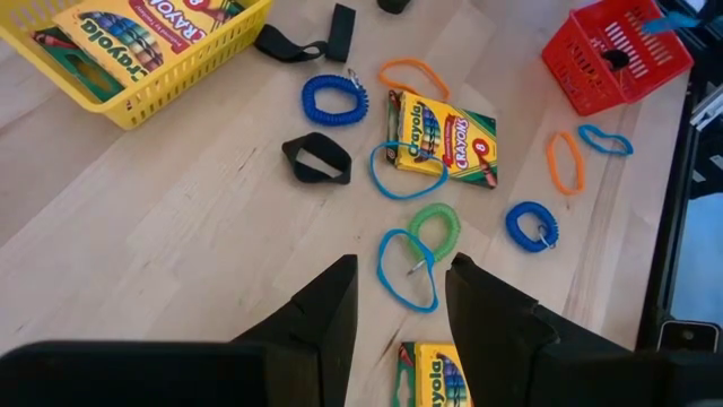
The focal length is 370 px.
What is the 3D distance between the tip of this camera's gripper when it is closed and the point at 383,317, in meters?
0.171

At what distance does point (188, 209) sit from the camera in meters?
0.244

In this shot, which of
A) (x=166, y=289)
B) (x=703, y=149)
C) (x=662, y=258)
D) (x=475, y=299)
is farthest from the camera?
(x=703, y=149)

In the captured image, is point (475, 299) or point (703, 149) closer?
point (475, 299)

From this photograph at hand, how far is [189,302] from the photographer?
0.230 metres

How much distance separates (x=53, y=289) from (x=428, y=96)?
0.309m

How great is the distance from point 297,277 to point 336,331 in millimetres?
192

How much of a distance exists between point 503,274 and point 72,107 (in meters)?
0.342

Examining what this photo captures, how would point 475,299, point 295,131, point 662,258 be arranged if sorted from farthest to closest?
point 662,258 → point 295,131 → point 475,299

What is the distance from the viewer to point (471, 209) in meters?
0.320

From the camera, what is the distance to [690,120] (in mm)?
470

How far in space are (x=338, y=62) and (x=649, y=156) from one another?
0.379 meters

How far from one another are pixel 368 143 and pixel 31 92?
229 mm

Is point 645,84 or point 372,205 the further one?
point 645,84

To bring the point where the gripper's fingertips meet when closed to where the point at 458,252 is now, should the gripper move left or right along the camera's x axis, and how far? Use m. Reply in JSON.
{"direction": "right", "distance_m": 0.066}

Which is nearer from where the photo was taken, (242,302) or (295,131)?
(242,302)

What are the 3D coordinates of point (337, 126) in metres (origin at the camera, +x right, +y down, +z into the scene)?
(-0.022, -0.066, 0.295)

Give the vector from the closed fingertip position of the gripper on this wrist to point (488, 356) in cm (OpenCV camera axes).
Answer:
(1.6, 1.2, -3.4)

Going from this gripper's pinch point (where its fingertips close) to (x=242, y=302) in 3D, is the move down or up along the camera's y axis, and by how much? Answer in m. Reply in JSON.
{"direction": "down", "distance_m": 0.043}

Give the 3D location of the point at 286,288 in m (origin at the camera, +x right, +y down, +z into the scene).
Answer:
(-0.054, 0.056, 0.252)

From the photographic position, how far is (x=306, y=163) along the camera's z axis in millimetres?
276

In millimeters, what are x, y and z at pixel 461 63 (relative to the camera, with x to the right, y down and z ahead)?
(96, -143, 362)

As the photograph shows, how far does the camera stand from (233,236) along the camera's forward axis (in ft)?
0.817

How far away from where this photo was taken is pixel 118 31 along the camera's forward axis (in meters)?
0.232

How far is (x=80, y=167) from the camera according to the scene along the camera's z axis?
22.9 centimetres

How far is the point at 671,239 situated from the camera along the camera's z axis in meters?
0.396

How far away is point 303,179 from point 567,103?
1.027 feet
